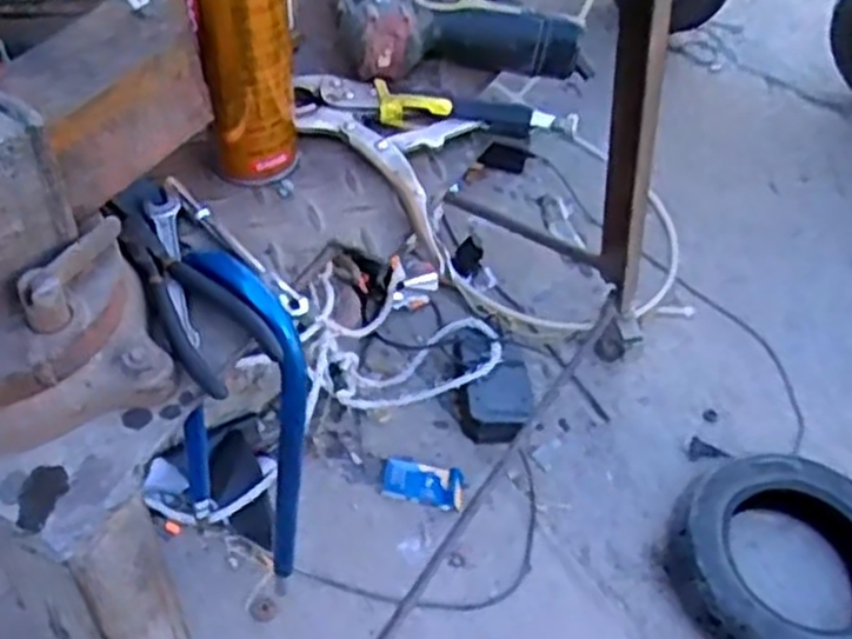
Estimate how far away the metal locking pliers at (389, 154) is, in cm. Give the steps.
Edge pixels: (294, 113), (445, 255)
True span parallel to the image plane: about 13.9 cm
Span in pixels = sqrt((445 - 294)^2 + (255 - 113)^2) = 207 px
Focal length: about 930 px
Depth = focal length * true span / span in pixels = 930 * 13.9 / 207 = 62.4 cm
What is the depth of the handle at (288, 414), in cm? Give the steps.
Edge pixels: (196, 251), (290, 575)
True span parallel to the image plane: about 23.8 cm
Span in pixels = sqrt((290 - 196)^2 + (575 - 251)^2) = 337 px
Depth = focal length * true span / span in pixels = 930 * 23.8 / 337 = 65.7 cm
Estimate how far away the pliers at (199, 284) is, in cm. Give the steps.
Edge pixels: (109, 202), (282, 359)
True span parallel to the image plane: about 13.6 cm
Span in pixels = sqrt((282 - 109)^2 + (359 - 202)^2) = 234 px
Depth = focal length * true span / span in pixels = 930 * 13.6 / 234 = 54.1 cm
